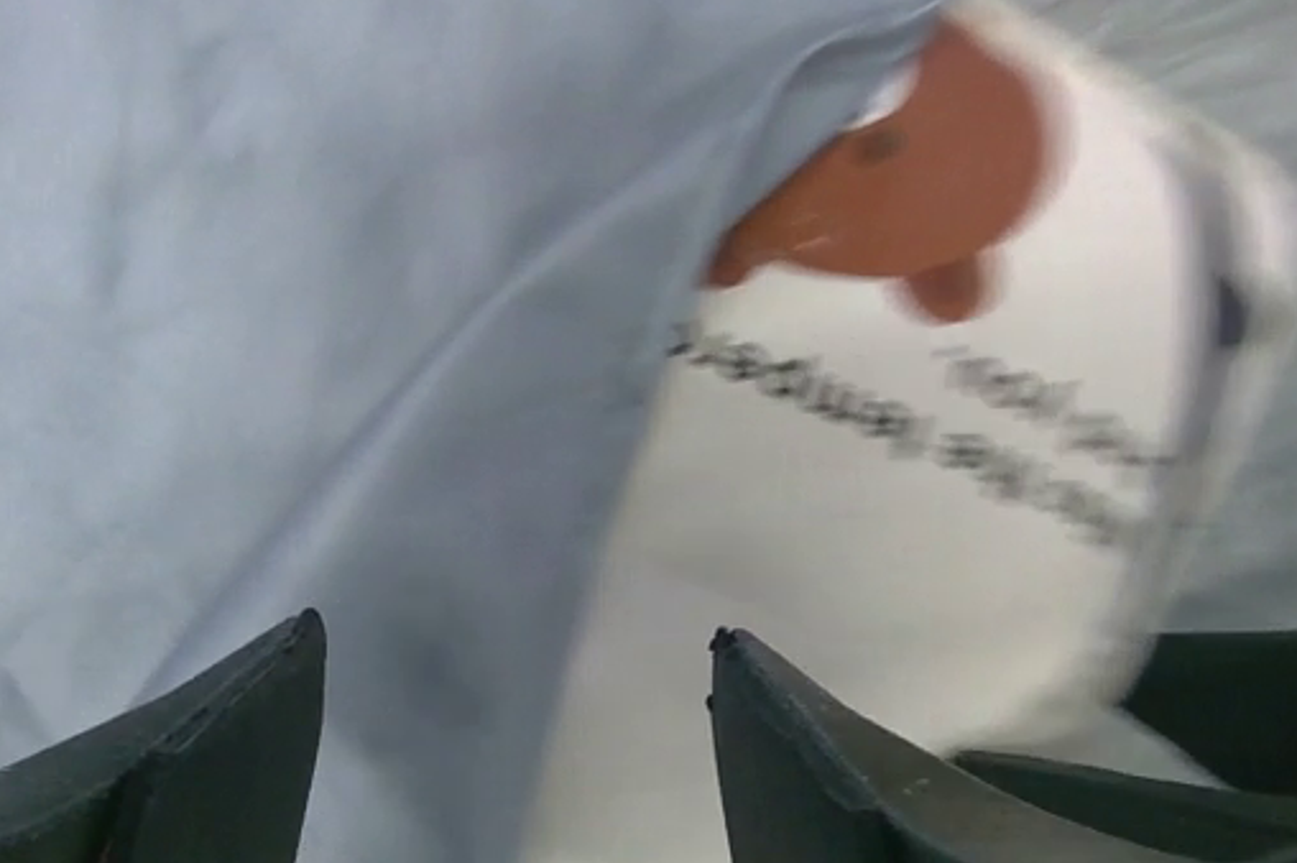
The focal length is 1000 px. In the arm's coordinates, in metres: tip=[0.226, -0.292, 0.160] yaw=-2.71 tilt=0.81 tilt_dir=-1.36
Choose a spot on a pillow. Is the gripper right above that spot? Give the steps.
Pillow: at (894, 550)
Spot straight below the gripper: (472, 593)
Offset right in the image ≈ 0.091 m
Offset up in the image ≈ 0.007 m
Image right, in the arm's axes = (cos(yaw), sin(yaw)) = (cos(-2.71), sin(-2.71)) = (-0.908, -0.418)
Image up, in the arm's axes = (-sin(yaw), cos(yaw)) = (0.418, -0.908)
Move = offset right * image right + offset up * image up = 0.091 * (-0.908, -0.418) + 0.007 * (0.418, -0.908) = (-0.080, -0.044) m
New position = tip + move = (0.226, -0.292) + (-0.080, -0.044) = (0.146, -0.336) m
Distance to move = sqrt((-0.080)^2 + (-0.044)^2) = 0.091 m
Lined up (within 0.02 m)? 0.091 >= 0.02, so no
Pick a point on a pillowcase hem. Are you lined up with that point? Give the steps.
Pillowcase hem: at (514, 573)
Spot straight below the gripper: (472, 593)
Offset right in the image ≈ 0.009 m
Offset up in the image ≈ 0.003 m
Image right, in the arm's axes = (cos(yaw), sin(yaw)) = (cos(-2.71), sin(-2.71)) = (-0.908, -0.418)
Image up, in the arm's axes = (-sin(yaw), cos(yaw)) = (0.418, -0.908)
Move = offset right * image right + offset up * image up = 0.009 * (-0.908, -0.418) + 0.003 * (0.418, -0.908) = (-0.007, -0.006) m
New position = tip + move = (0.226, -0.292) + (-0.007, -0.006) = (0.219, -0.298) m
Distance to move = sqrt((-0.007)^2 + (-0.006)^2) = 0.009 m
Lined up (within 0.02 m)? 0.009 < 0.02, so yes
